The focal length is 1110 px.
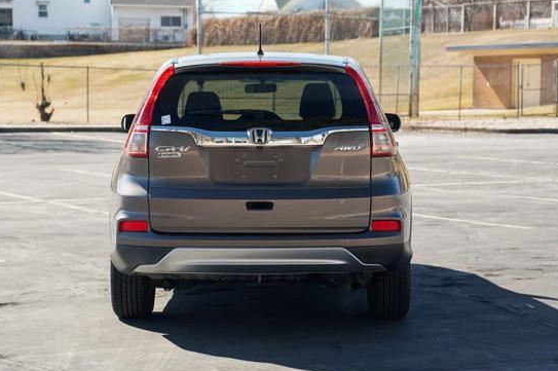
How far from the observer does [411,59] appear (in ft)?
132

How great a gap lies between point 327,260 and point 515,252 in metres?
4.40

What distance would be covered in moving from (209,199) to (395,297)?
156 cm

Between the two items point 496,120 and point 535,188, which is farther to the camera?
point 496,120

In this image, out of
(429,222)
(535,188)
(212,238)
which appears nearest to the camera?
(212,238)

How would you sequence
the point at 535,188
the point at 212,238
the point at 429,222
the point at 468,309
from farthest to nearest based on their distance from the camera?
the point at 535,188 > the point at 429,222 > the point at 468,309 > the point at 212,238

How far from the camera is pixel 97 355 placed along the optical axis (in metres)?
6.66

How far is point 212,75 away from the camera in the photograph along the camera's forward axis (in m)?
6.93

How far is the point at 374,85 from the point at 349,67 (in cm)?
5297

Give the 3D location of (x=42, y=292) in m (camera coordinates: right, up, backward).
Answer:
(-1.84, -0.83, -8.59)

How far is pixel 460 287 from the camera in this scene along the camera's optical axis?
8854 mm

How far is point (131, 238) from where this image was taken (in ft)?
22.1

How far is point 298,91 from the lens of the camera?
47.6m

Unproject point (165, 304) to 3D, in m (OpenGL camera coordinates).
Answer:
(-0.84, -0.89, -8.22)

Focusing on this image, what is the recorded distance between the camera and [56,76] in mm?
71017

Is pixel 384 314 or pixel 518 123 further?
pixel 518 123

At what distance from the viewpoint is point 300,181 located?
6.71 meters

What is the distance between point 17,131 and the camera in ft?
107

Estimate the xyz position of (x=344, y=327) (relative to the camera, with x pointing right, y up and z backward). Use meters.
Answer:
(0.44, -0.95, -7.43)

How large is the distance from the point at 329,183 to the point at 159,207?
104cm

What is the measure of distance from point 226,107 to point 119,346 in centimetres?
2558

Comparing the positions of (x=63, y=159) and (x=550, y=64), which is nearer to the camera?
(x=63, y=159)

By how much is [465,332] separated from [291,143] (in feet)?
5.82
